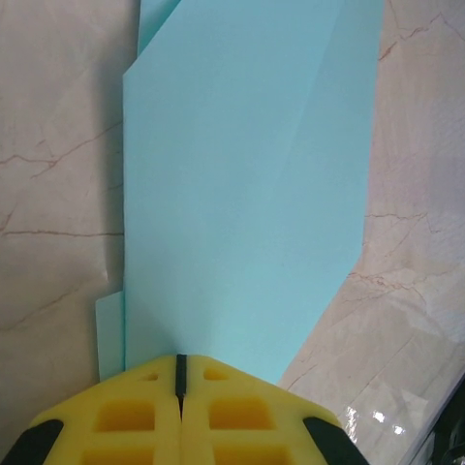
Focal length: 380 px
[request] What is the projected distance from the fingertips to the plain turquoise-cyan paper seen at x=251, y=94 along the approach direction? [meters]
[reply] 0.027m
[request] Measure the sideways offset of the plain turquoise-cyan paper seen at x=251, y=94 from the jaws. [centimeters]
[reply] 1.7cm to the right
